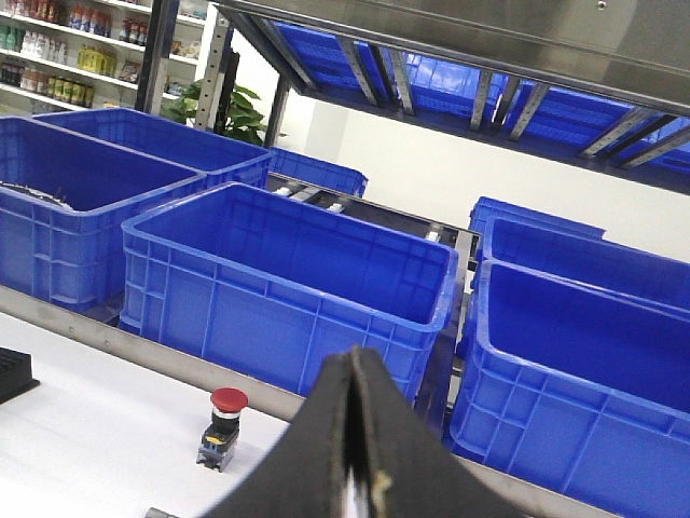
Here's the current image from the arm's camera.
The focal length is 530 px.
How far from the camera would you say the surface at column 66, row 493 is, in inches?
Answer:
Its depth is about 18.3 in.
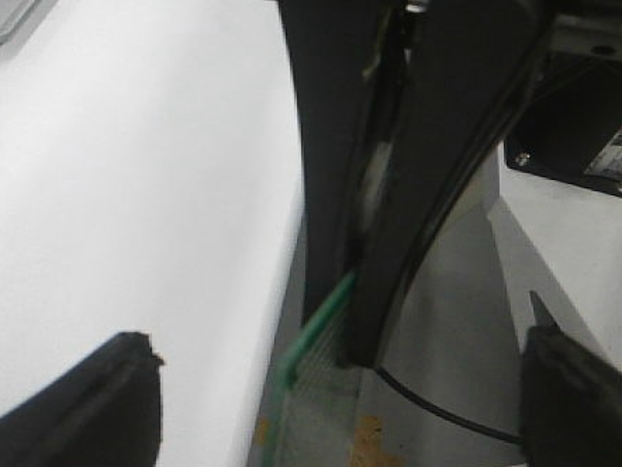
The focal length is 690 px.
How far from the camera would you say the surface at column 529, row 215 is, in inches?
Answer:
Its depth is about 17.1 in.
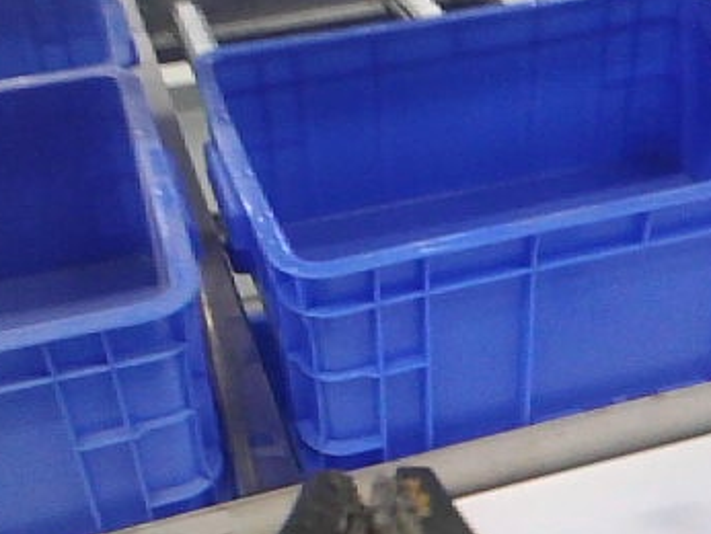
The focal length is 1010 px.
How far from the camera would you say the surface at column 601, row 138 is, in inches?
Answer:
Its depth is about 33.5 in.
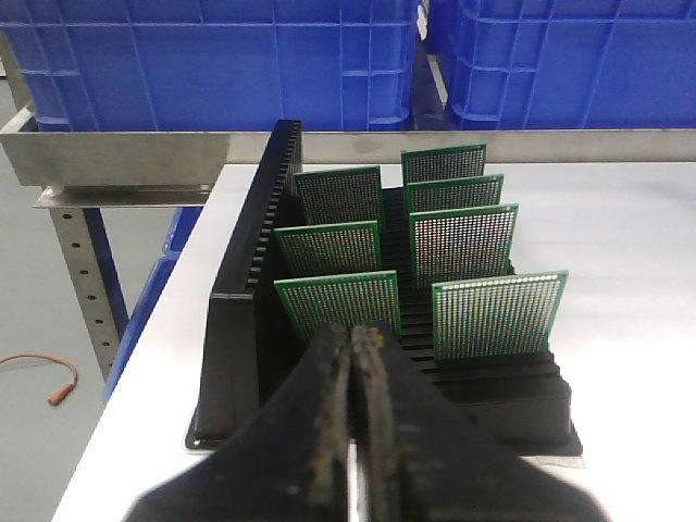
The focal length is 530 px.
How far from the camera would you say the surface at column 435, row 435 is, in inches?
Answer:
Its depth is about 2.8 in.
